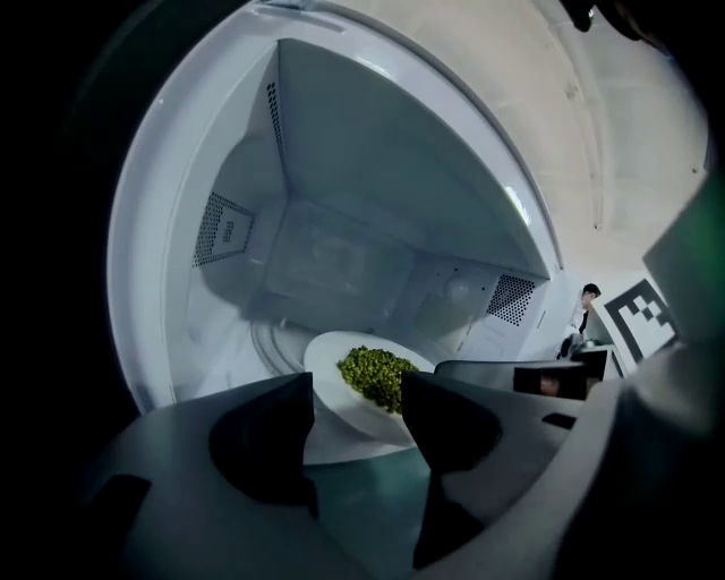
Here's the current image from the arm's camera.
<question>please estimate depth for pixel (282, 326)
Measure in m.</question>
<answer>0.189</answer>
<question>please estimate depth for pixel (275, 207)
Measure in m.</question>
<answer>0.225</answer>
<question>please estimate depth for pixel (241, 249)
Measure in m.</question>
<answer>0.194</answer>
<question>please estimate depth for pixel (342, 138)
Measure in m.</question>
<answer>0.087</answer>
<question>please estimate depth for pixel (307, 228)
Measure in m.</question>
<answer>0.291</answer>
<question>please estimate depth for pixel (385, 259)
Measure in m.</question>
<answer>0.360</answer>
